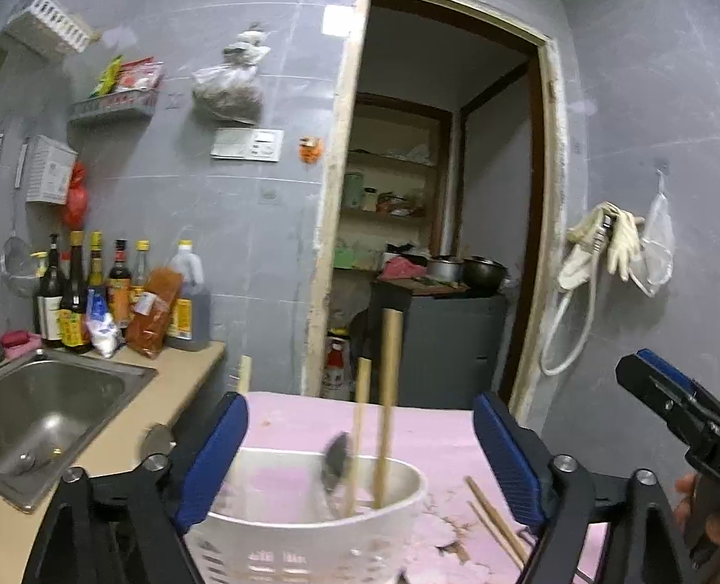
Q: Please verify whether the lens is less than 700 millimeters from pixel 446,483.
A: Yes.
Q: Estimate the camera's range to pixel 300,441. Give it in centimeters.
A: Estimated at 39.2 centimeters.
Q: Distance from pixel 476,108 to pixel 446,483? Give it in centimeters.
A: Estimated: 206.6 centimeters.
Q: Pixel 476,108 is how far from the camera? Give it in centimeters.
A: Its depth is about 171.8 centimeters.
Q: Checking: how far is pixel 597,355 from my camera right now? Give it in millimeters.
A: Around 787 millimeters.
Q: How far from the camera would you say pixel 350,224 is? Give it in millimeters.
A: Looks like 2115 millimeters.
